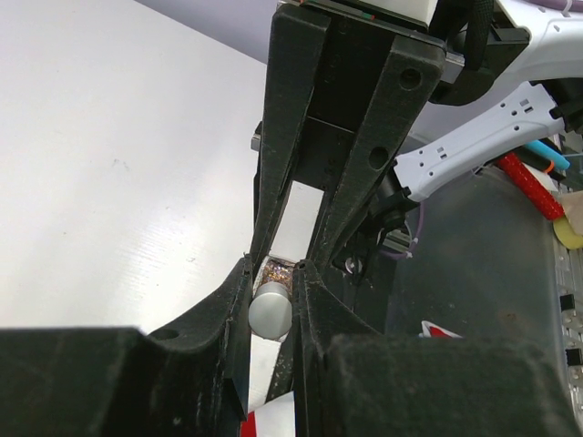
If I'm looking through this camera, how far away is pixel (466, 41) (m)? Around 0.226 m
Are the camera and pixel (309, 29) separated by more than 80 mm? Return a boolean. True
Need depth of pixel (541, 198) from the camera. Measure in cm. Around 80.2 cm
